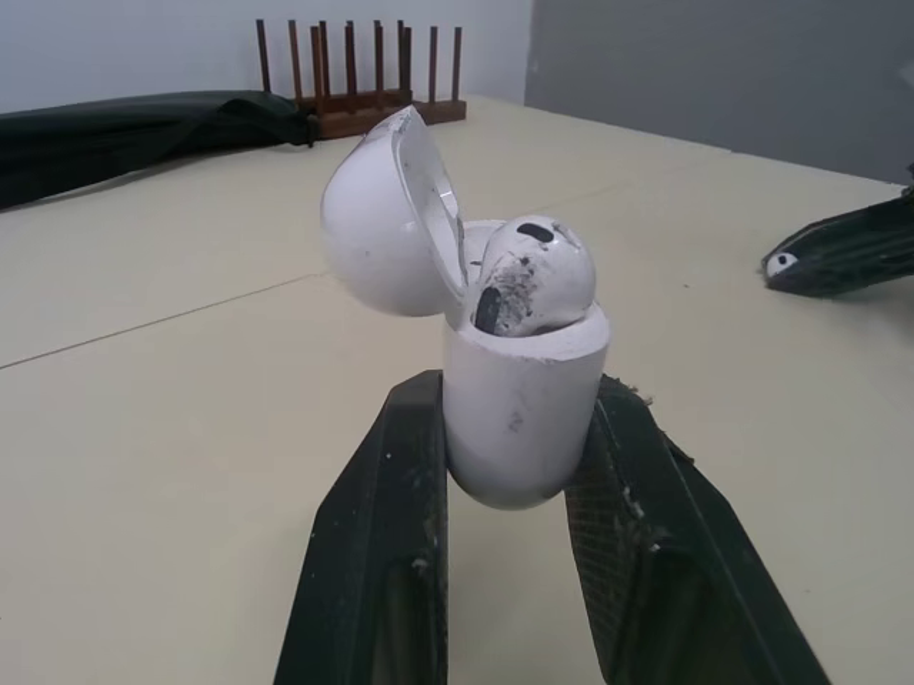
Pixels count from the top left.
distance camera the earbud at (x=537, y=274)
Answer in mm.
About 65 mm from the camera.

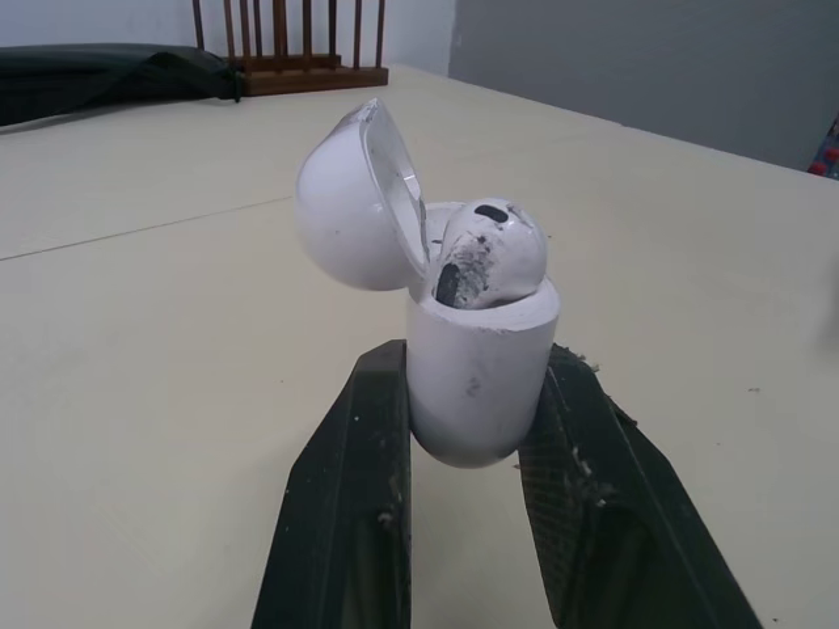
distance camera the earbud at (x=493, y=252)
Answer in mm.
About 66 mm from the camera.

